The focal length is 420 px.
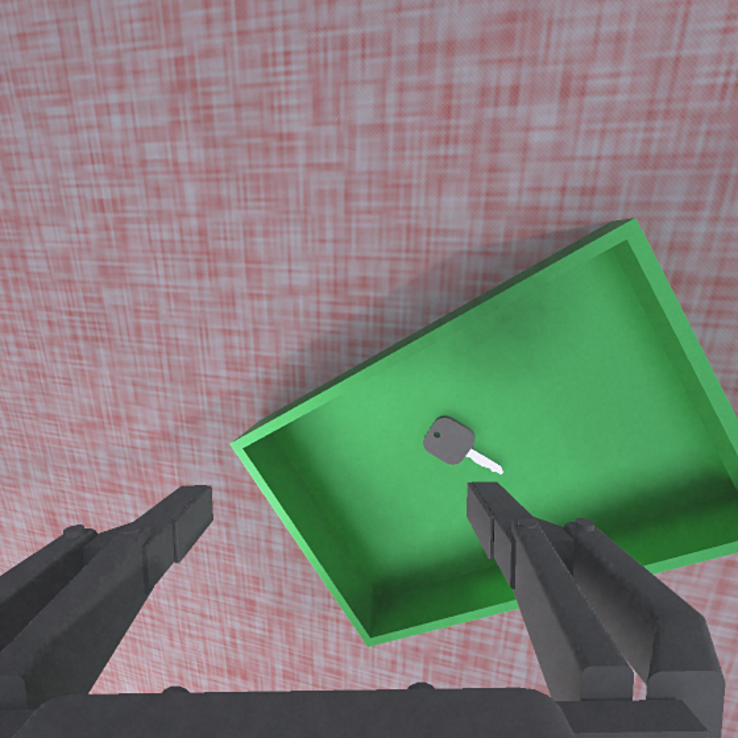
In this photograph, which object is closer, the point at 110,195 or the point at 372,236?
the point at 372,236

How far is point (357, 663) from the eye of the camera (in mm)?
321

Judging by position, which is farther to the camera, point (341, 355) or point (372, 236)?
point (341, 355)

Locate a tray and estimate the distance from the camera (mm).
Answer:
(535, 402), 226 mm

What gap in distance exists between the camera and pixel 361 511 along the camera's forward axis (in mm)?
276

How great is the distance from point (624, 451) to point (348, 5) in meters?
0.26

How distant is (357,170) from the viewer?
21.9 centimetres

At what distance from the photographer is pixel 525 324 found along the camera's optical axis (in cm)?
21.6

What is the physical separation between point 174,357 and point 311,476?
0.12 metres

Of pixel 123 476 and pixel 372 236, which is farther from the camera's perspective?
pixel 123 476

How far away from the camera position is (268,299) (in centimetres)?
25.3

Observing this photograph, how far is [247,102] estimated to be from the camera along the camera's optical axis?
223 millimetres

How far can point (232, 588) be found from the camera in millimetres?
333

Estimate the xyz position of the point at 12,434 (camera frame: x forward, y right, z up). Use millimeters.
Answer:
(349, -294, -54)

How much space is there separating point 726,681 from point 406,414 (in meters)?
0.24

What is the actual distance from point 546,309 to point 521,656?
231 millimetres

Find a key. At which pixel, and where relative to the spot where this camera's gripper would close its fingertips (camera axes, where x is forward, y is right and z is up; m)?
(455, 443), offset (0.093, 0.059, 0.004)

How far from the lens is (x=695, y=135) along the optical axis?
17.9 cm

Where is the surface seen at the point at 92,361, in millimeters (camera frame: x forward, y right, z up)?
(303, -198, 5)
